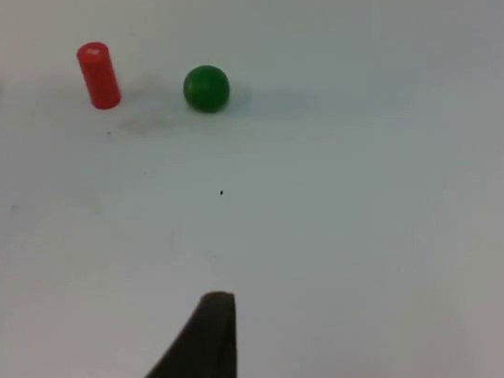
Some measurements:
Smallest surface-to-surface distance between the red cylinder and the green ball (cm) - 6.6 cm
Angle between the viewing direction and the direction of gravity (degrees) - 39°
